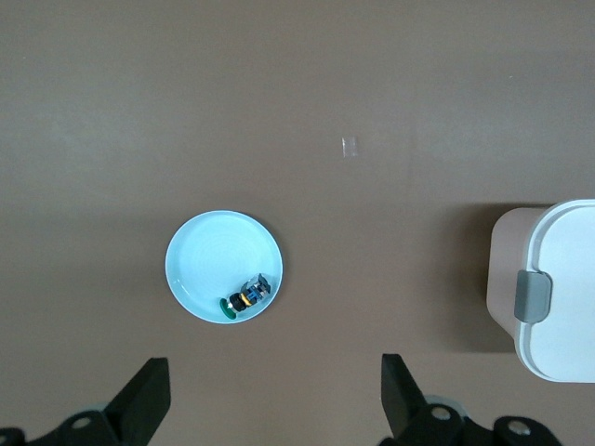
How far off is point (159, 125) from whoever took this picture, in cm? It's about 55.1 cm away.
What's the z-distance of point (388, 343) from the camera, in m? Its depth is about 0.607 m.
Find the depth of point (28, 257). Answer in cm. Estimated at 58.2 cm.
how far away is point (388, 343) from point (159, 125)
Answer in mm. Around 510 mm.
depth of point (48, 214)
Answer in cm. 57.1 cm.
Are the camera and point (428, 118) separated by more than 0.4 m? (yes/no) yes
